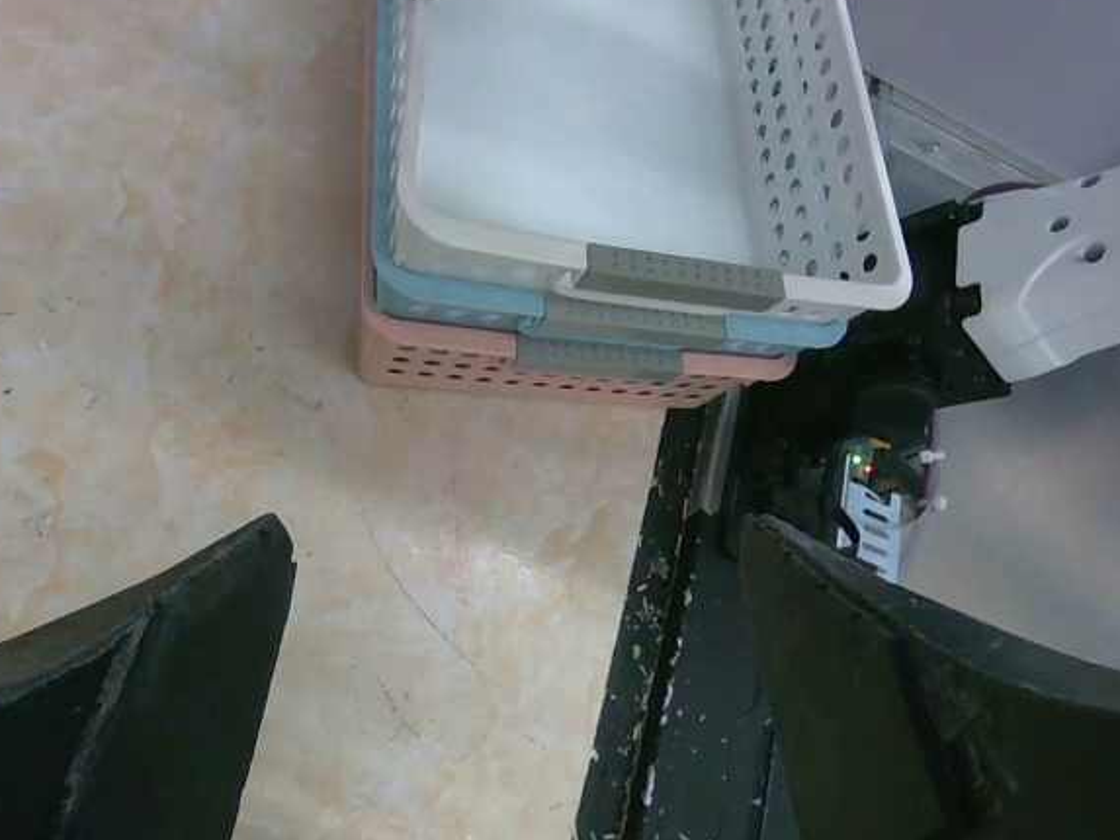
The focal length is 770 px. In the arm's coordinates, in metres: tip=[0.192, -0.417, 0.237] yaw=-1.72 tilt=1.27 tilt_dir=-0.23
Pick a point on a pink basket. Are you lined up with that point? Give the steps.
Pink basket: at (409, 354)
Spot straight below the gripper: (397, 657)
Offset right in the image ≈ -0.010 m
Offset up in the image ≈ 0.114 m
Image right, in the arm's axes = (cos(yaw), sin(yaw)) = (cos(-1.72), sin(-1.72)) = (-0.149, -0.989)
Image up, in the arm's axes = (-sin(yaw), cos(yaw)) = (0.989, -0.149)
Move = offset right × image right + offset up × image up = -0.010 × (-0.149, -0.989) + 0.114 × (0.989, -0.149) = (0.114, -0.007) m
New position = tip + move = (0.192, -0.417) + (0.114, -0.007) = (0.306, -0.424) m
Length of the move = √(0.114² + (-0.007)²) = 0.114 m
Lined up (within 0.02 m)? 0.114 ≥ 0.02, so no
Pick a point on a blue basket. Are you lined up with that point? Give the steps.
Blue basket: at (409, 295)
Spot straight below the gripper: (397, 657)
Offset right in the image ≈ -0.016 m
Offset up in the image ≈ 0.109 m
Image right, in the arm's axes = (cos(yaw), sin(yaw)) = (cos(-1.72), sin(-1.72)) = (-0.149, -0.989)
Image up, in the arm's axes = (-sin(yaw), cos(yaw)) = (0.989, -0.149)
Move = offset right × image right + offset up × image up = -0.016 × (-0.149, -0.989) + 0.109 × (0.989, -0.149) = (0.110, 0.000) m
New position = tip + move = (0.192, -0.417) + (0.110, 0.000) = (0.302, -0.417) m
Length of the move = √(0.110² + 0.000²) = 0.110 m
Lined up (within 0.02 m)? 0.110 ≥ 0.02, so no
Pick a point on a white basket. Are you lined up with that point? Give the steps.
White basket: at (782, 227)
Spot straight below the gripper: (397, 657)
Offset right in the image ≈ 0.168 m
Offset up in the image ≈ 0.201 m
Image right, in the arm's axes = (cos(yaw), sin(yaw)) = (cos(-1.72), sin(-1.72)) = (-0.149, -0.989)
Image up, in the arm's axes = (-sin(yaw), cos(yaw)) = (0.989, -0.149)
Move = offset right × image right + offset up × image up = 0.168 × (-0.149, -0.989) + 0.201 × (0.989, -0.149) = (0.174, -0.196) m
New position = tip + move = (0.192, -0.417) + (0.174, -0.196) = (0.366, -0.613) m
Length of the move = √(0.174² + (-0.196)²) = 0.262 m
Lined up (within 0.02 m)? 0.262 ≥ 0.02, so no
